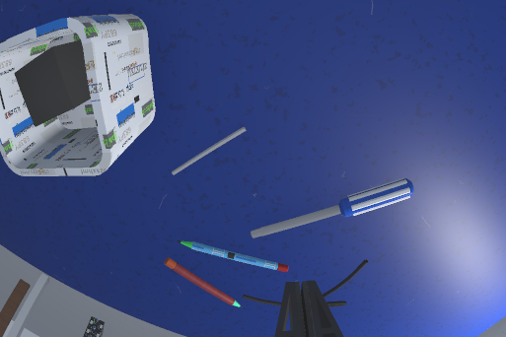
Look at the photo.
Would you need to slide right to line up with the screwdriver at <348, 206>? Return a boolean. true
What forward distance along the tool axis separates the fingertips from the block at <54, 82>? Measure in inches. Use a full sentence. The remaining forward travel before the fingers are even with the block at <54, 82> is 3.7 in.
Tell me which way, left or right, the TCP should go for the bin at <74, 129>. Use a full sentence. To reach the bin at <74, 129>, the hand has to go left.
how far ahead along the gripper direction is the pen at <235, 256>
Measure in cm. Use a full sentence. Along where the gripper points, the separation between its tips and the pen at <235, 256> is 13.6 cm.
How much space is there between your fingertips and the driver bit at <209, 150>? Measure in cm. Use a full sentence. The Euclidean distance from the gripper fingertips to the driver bit at <209, 150> is 14.9 cm.
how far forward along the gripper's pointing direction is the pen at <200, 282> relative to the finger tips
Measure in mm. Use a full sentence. Measured along the approach axis, the fingertips are short of the pen at <200, 282> by 138 mm.
